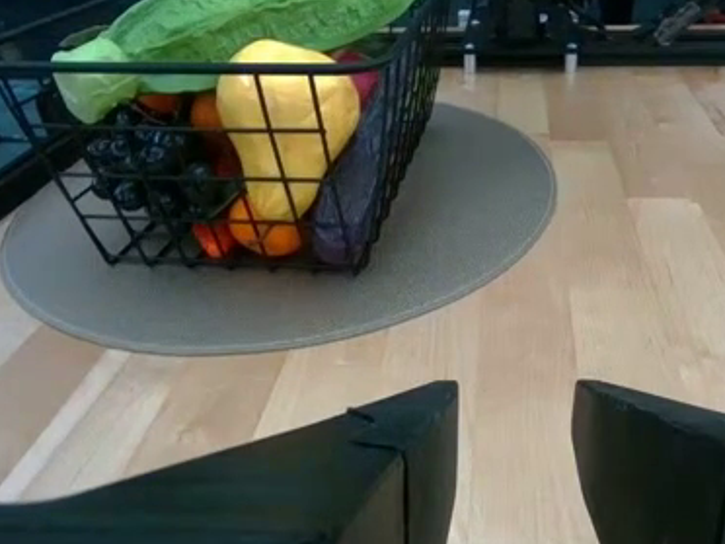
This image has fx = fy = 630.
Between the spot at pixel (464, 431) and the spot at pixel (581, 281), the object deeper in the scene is the spot at pixel (581, 281).
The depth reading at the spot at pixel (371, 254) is 427 millimeters.
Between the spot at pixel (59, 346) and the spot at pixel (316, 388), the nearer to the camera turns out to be the spot at pixel (316, 388).
